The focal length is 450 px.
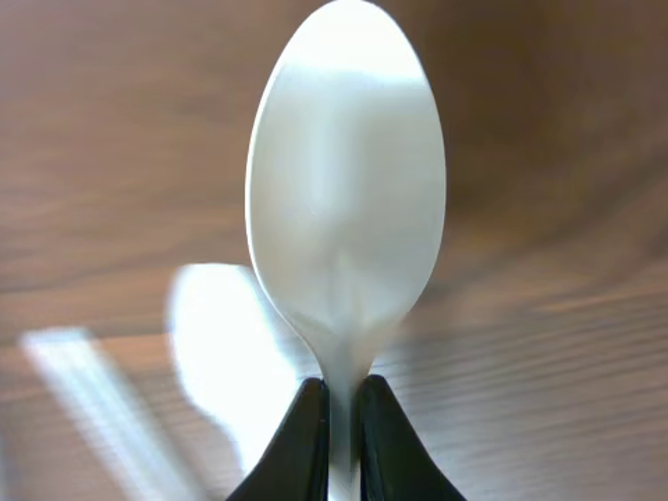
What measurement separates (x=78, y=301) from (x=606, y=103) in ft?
0.720

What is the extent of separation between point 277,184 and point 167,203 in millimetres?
118

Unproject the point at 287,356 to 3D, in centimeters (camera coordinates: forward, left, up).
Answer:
(17.6, 1.8, -4.2)

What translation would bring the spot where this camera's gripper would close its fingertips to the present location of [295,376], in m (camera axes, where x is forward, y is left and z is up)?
(0.081, 0.015, -0.015)

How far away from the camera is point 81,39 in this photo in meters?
0.189

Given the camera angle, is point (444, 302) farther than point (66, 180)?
No

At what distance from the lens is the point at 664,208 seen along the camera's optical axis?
0.142 metres

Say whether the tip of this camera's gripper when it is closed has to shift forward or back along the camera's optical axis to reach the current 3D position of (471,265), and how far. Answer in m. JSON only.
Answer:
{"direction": "forward", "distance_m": 0.063}

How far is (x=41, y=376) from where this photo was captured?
0.207 meters

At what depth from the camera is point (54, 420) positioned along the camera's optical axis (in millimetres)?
207

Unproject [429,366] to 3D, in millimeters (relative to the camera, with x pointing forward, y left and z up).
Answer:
(164, -35, -42)

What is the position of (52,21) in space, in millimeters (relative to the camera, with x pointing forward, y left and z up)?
(192, 121, 98)

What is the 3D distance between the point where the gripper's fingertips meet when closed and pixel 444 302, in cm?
7.8

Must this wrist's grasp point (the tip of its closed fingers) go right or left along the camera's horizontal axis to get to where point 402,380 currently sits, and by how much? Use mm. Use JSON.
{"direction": "right", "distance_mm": 25}

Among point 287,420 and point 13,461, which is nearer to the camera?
point 287,420

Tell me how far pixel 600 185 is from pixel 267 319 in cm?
12.7

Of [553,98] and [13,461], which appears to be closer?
[553,98]

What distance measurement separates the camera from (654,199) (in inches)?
5.61

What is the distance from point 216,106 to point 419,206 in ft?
0.392

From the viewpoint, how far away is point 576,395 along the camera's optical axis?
15.2 centimetres

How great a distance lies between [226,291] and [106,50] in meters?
0.112

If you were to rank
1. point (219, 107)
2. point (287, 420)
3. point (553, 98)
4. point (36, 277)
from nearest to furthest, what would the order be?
point (287, 420)
point (553, 98)
point (219, 107)
point (36, 277)

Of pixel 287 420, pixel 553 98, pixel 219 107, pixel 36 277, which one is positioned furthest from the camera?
pixel 36 277

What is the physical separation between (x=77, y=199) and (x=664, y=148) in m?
0.223

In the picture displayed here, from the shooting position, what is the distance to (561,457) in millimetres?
155

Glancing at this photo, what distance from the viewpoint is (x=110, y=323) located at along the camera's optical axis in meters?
0.195

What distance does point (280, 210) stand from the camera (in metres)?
0.083
